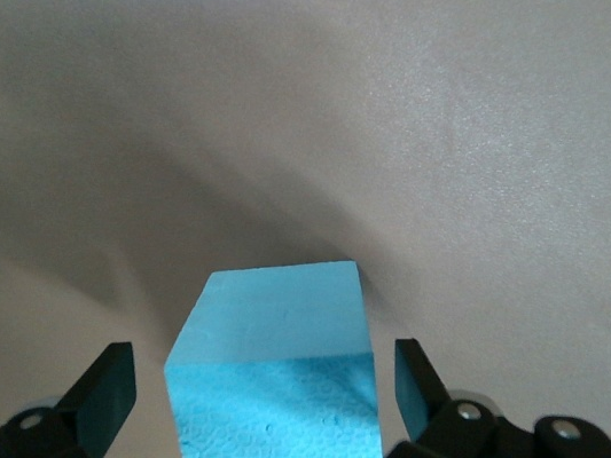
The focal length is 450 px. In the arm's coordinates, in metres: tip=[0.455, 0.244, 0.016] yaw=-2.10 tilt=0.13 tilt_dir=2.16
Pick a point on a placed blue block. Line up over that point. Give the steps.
Placed blue block: pixel (271, 365)
Spot straight below the gripper: (265, 346)
Error right in the image: about 0.007 m
Error up in the image: about 0.020 m (as if seen from straight overhead; perspective puts the point's pixel below the landing spot)
Image right, in the arm's axes = (cos(yaw), sin(yaw)) = (cos(-2.10), sin(-2.10)) = (-0.505, -0.863)
Image up, in the arm's axes = (-sin(yaw), cos(yaw)) = (0.863, -0.505)
Move = error right * image right + error up * image up = 0.007 * (-0.505, -0.863) + 0.020 * (0.863, -0.505) = (0.014, -0.016) m
Goal = tip + move = (0.455, 0.244) + (0.014, -0.016) = (0.469, 0.228) m
Length of the move = sqrt(0.014^2 + (-0.016)^2) = 0.021 m
Lined up before the move (within 0.02 m)? 0.021 >= 0.02, so no
